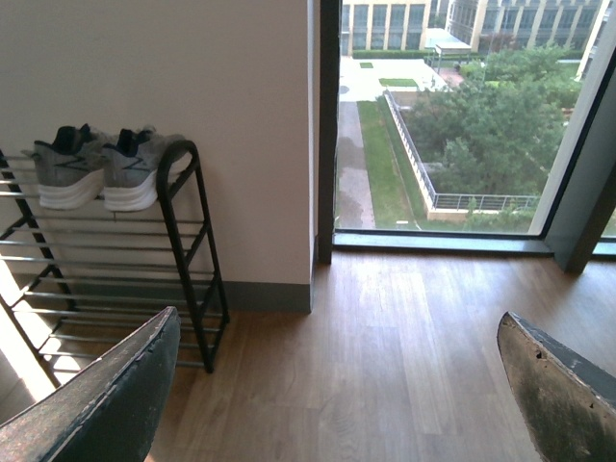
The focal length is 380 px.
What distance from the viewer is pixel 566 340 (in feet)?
3.471

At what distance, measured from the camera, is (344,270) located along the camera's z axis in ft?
4.338

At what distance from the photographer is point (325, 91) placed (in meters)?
0.976

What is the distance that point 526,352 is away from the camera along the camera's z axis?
0.286 ft

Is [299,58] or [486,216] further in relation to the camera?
[486,216]

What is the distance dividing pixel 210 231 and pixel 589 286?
1.220 metres

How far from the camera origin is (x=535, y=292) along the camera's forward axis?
48.26 inches

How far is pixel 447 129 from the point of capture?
46.71 inches

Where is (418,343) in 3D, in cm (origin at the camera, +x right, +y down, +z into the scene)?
(30.0, 29.4, 104.5)

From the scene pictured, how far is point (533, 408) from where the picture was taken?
3.35 inches

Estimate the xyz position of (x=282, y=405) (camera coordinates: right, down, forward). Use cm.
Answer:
(-6.0, 39.8, 89.3)

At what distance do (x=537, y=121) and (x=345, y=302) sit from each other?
802 mm

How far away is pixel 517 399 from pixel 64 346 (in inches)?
49.00

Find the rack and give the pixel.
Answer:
(189, 241)

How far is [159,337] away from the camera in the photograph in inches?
3.37

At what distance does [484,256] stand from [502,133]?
45.0cm

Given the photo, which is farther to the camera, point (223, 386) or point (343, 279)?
point (343, 279)

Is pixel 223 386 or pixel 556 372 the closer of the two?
pixel 556 372
